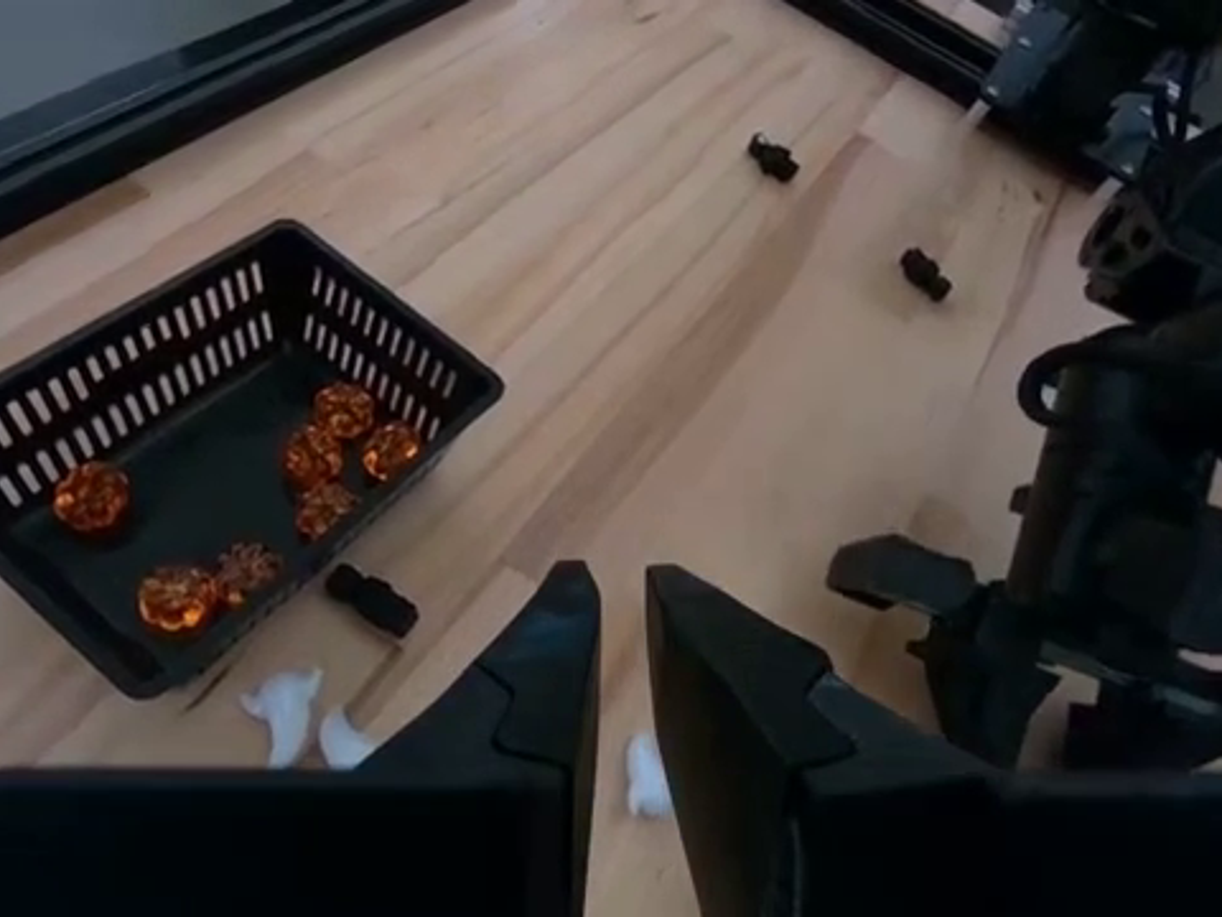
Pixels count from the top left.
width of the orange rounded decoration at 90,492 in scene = 24 millimeters
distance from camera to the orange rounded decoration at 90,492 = 282 millimeters
